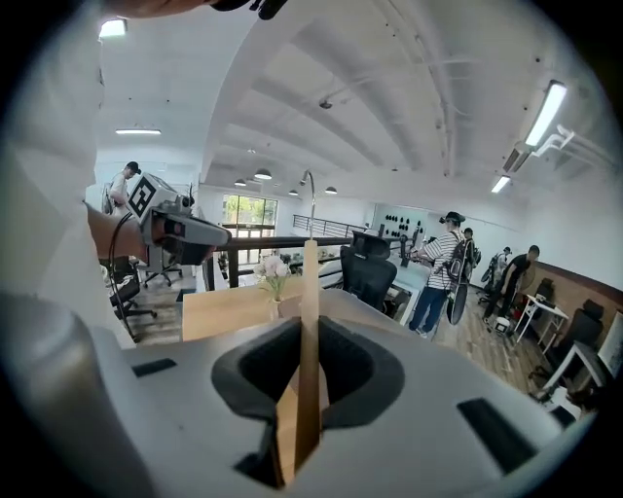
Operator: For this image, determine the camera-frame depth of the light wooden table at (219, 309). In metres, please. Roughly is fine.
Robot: Close to 0.59 m.
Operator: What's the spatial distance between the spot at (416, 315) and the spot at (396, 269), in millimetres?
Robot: Somewhere around 1135 mm.
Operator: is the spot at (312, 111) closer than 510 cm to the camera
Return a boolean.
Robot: True
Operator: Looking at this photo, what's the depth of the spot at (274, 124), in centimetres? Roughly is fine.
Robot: It's roughly 327 cm from the lens.
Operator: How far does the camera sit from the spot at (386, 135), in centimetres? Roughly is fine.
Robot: Estimated at 303 cm.
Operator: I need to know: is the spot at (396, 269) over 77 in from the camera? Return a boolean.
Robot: False
